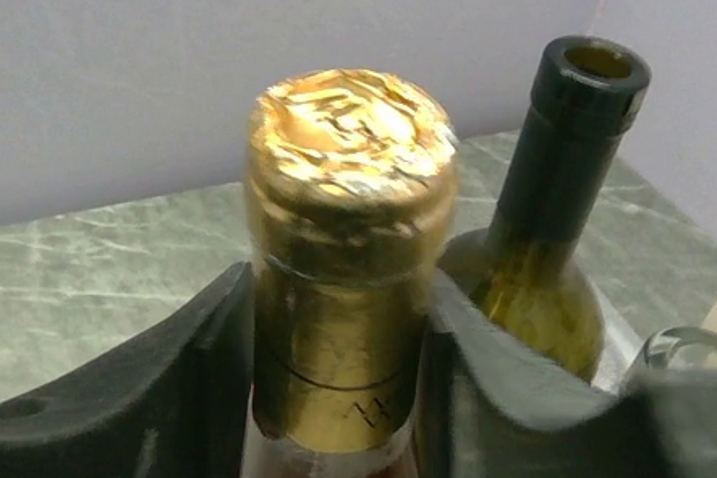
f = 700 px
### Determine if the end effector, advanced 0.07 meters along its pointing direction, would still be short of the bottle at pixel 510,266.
no

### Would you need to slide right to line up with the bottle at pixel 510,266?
yes

